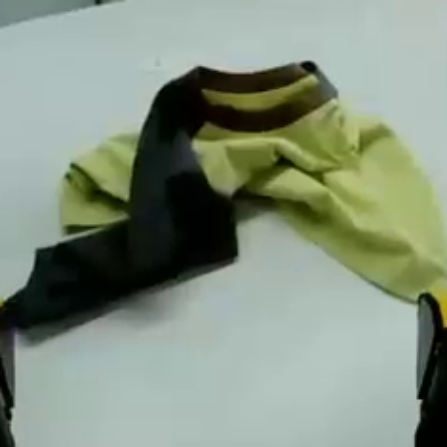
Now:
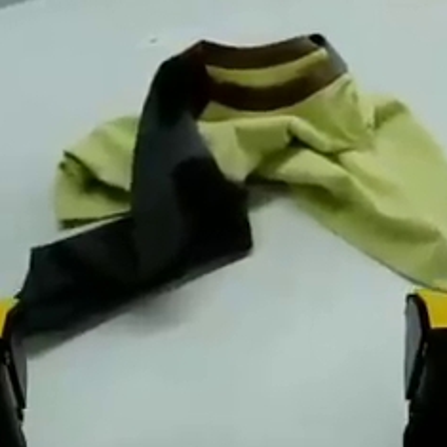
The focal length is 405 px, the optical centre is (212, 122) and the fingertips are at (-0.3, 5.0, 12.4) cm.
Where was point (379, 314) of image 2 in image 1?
[357, 321]
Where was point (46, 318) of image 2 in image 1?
[47, 310]
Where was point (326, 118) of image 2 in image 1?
[312, 140]
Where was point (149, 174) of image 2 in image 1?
[145, 186]
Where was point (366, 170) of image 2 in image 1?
[347, 188]
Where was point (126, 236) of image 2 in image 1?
[123, 241]
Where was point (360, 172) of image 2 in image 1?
[341, 190]
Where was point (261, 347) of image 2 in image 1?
[242, 344]
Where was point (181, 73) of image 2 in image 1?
[179, 95]
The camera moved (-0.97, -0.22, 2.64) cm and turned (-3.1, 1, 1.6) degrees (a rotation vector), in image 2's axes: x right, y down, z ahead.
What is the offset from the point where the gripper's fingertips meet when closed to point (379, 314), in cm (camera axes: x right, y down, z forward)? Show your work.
In image 1: (357, 321)
Lens distortion: too large to triangulate
Estimated depth ~ 19.0 cm
Right of the camera ~ 9.1 cm
Down from the camera ~ 10.6 cm
From the fingertips = (right, down, depth) - fingertips = (9.1, 10.6, 19.0) - (-0.3, 5.0, 12.4) = (9.4, 5.6, 6.6) cm
If I closed now, would that point be between the fingertips? no
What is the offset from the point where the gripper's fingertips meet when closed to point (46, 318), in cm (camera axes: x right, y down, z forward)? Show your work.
In image 1: (47, 310)
Lens distortion: significant, but it mostly cancels in the depth
With the camera's turn undone = (47, 310) rotated by (3.1, -1, -1.6) degrees = (48, 290)
Disparity in y = 290 - 318 = -28 px
Pixels from centre = 290 - 122 = 168 px
Depth = (focal length * move down - pixels from centre * move ahead) / disparity = (405 * (-0.22) - 168 * 2.64) / (-28) = (-89.1 - 443.52) / (-28) = -532.62 / (-28) = 19.0 cm
Right of the camera ~ -9.1 cm
Down from the camera ~ 10.8 cm
From the fingertips = (right, down, depth) - fingertips = (-9.1, 10.8, 19.0) - (-0.3, 5.0, 12.4) = (-8.8, 5.8, 6.6) cm
If I closed now, would that point be between the fingertips? no
